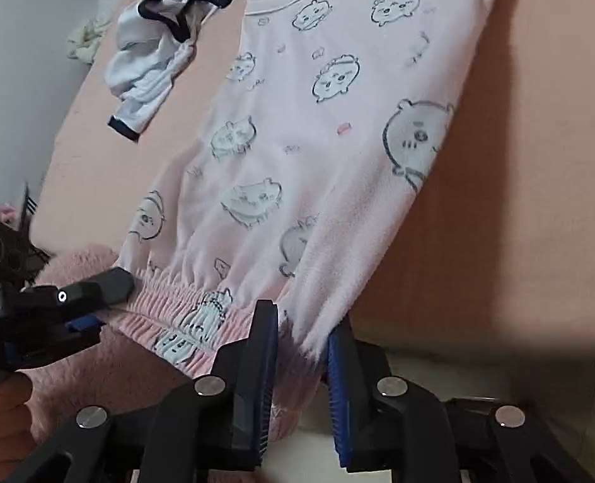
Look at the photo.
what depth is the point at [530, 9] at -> 19.0 cm
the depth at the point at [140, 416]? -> 7.6 cm
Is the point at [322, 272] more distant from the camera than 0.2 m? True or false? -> false
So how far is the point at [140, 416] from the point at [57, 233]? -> 74.1 cm
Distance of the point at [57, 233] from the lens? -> 66.8 cm
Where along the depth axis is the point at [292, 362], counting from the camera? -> 12.5 cm
